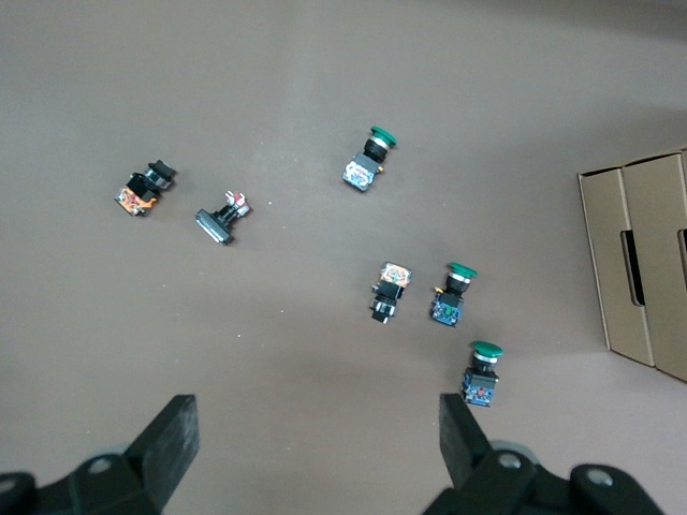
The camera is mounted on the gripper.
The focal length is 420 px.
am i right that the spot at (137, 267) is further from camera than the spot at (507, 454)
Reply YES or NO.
YES.

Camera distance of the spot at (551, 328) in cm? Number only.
54.7

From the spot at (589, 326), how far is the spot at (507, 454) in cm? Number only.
51.8

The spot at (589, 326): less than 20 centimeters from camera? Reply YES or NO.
NO.

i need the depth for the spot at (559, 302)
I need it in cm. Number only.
54.4

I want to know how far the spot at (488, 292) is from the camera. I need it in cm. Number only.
54.6

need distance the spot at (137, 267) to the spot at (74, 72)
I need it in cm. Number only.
27.1

